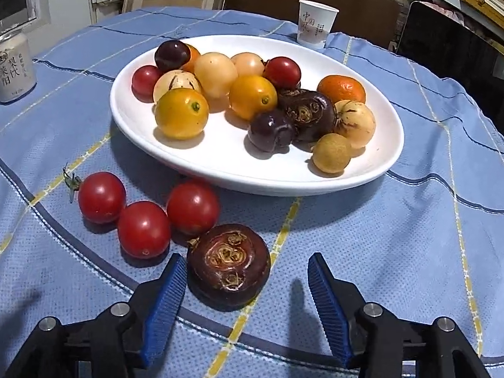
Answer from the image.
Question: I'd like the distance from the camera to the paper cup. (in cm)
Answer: 37.2 centimeters

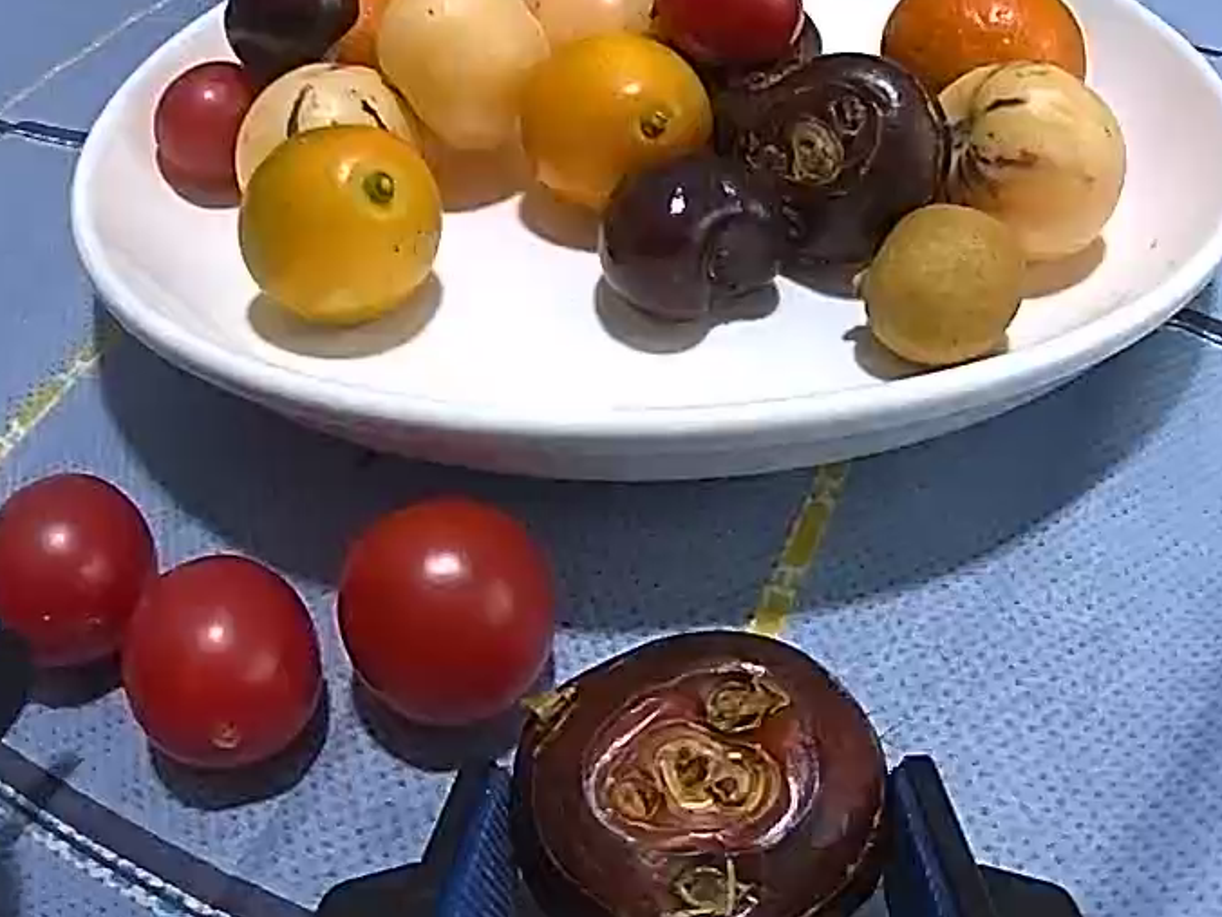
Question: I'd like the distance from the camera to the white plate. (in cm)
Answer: 19.6 centimeters

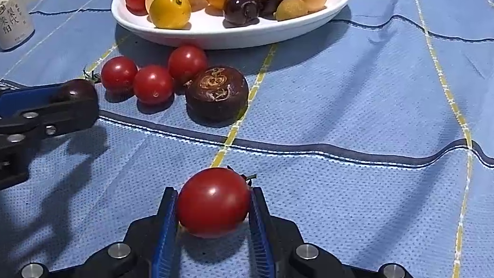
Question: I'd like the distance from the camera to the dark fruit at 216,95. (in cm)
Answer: 18.2 centimeters

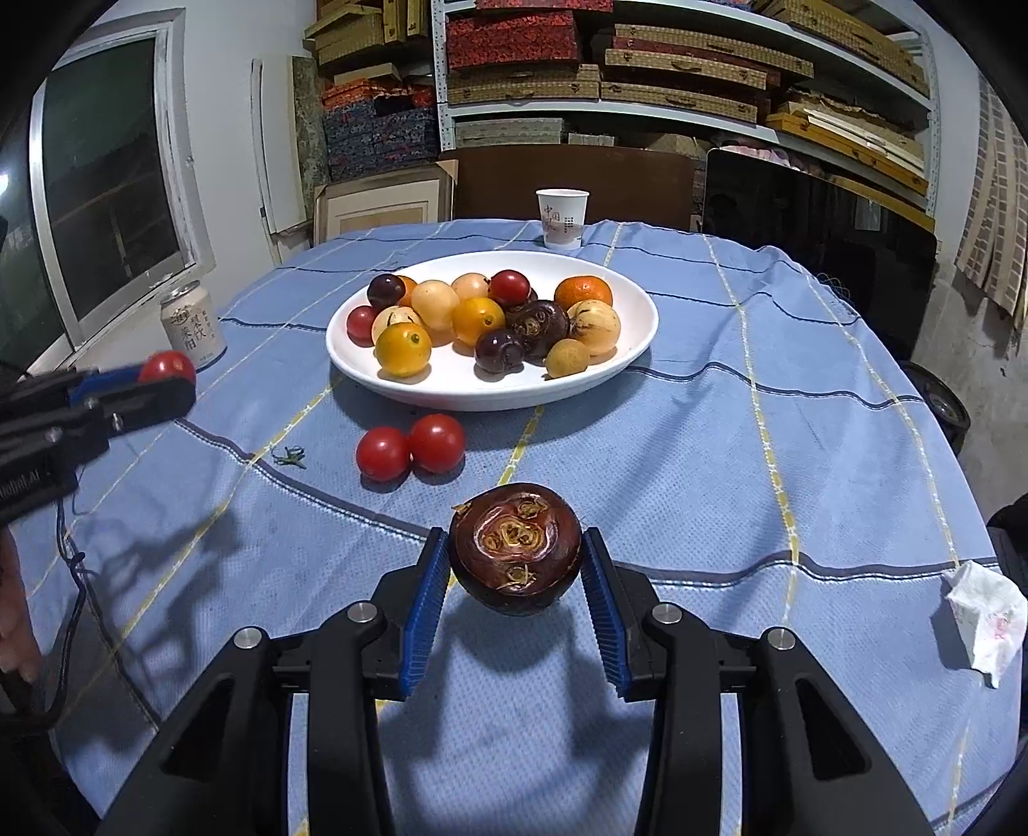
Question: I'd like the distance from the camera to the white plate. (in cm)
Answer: 20.3 centimeters

